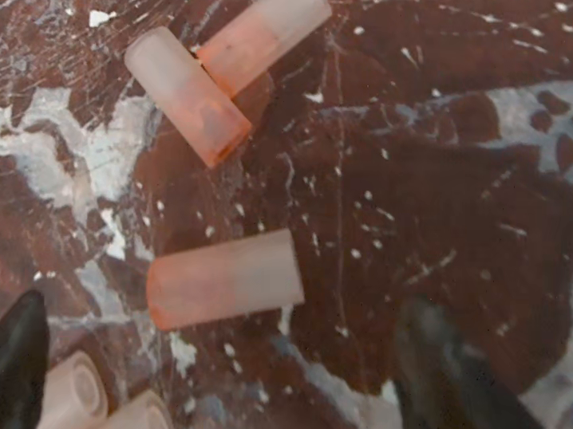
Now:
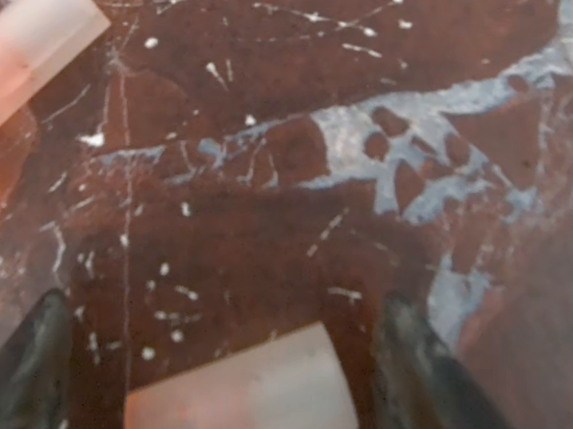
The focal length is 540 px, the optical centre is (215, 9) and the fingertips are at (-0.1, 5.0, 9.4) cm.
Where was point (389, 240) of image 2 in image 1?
[551, 194]
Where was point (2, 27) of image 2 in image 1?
[261, 10]
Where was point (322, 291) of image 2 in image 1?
[494, 225]
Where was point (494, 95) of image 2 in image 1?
out of view
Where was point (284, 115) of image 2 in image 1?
[463, 91]
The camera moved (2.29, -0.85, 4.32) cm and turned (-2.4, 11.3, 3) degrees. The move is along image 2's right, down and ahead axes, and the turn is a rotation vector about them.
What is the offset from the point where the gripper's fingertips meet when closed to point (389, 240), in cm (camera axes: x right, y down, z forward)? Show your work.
In image 1: (551, 194)
Lens distortion: small
With the camera's turn undone = (551, 194) rotated by (2.4, -11.3, -3) degrees = (422, 140)
Parallax in y = 140 − 240 = -100 px
Pixels from centre = 140 − 9 = 131 px
Depth = (focal length × move down − pixels from centre × move ahead) / parallax = (540 × (-0.85) − 131 × 4.32) / (-100) = (-459 − 565.92) / (-100) = -1024.92 / (-100) = 10.2 cm
Right of the camera ≈ 3.3 cm
Down from the camera ≈ 4.1 cm
Offset = (right, down, depth) − fingertips = (3.3, 4.1, 10.2) − (-0.1, 5.0, 9.4) = (3.4, -0.9, 0.8) cm
Would closing now pinch that exact spot? maybe
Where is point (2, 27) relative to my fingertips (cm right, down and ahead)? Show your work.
In image 1: (261, 10)
Lens distortion: small
With the camera's turn undone = (261, 10) rotated by (2.4, -11.3, -3) degrees = (154, -12)
Parallax in x = 154 − 2 = 152 px
Pixels from centre = 154 − 215 = -61 px
Depth = (focal length × move right − pixels from centre × move ahead) / parallax = (540 × 2.29 − (-61) × 4.32) / 152 = (1236.6 − (-263.52)) / 152 = 1500.12 / 152 = 9.9 cm
Right of the camera = (x − centre x) × depth / focal length = (2 − 215) × 9.9 / 540 = -3.9 cm
Down from the camera = (y − centre y) × depth / focal length = (27 − 9) × 9.9 / 540 = 0.3 cm
Offset = (right, down, depth) − fingertips = (-3.9, 0.3, 9.9) − (-0.1, 5.0, 9.4) = (-3.8, -4.7, 0.5) cm
Would closing now pinch that exact spot? no
